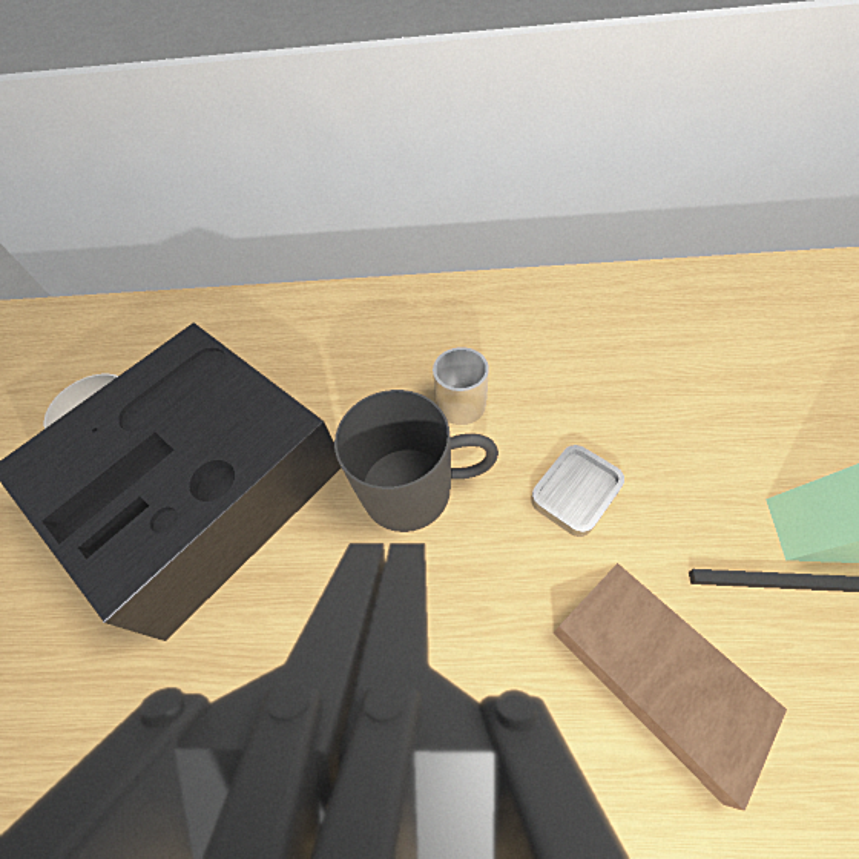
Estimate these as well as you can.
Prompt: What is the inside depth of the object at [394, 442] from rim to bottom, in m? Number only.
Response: 0.087

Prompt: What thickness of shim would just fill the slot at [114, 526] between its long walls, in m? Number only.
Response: 0.013

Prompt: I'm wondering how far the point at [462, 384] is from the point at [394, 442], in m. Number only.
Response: 0.096

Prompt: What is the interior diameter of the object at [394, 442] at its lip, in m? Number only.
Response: 0.081

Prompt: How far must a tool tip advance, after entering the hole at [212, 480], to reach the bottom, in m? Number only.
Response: 0.013

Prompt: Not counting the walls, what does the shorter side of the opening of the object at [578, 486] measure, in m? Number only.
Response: 0.046

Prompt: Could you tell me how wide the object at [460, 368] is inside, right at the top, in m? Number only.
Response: 0.044

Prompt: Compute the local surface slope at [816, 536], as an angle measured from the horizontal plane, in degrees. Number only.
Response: 64

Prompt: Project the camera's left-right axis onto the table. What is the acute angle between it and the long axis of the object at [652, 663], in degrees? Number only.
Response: 48

